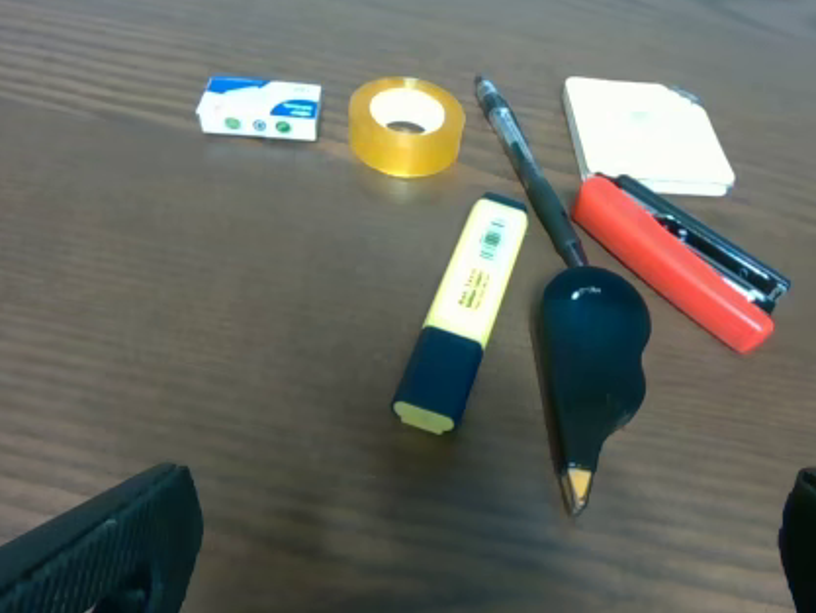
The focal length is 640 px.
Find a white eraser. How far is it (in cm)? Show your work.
Position in the image: (261, 110)
Edge pixels: (199, 103), (318, 113)
Span in the image = sqrt((318 - 199)**2 + (113 - 103)**2) = 119 px
Actual span ~ 5.4 cm
Depth = focal length * actual span / span in the image = 640 * 5.4 / 119 = 29.0 cm
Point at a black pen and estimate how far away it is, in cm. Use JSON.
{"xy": [519, 149], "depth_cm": 31.6}
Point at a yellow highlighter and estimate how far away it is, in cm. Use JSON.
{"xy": [464, 312], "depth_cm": 24.1}
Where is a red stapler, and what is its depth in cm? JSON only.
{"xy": [678, 263], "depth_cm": 27.2}
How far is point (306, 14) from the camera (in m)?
0.374
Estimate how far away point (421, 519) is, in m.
0.206
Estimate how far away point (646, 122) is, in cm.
34.4
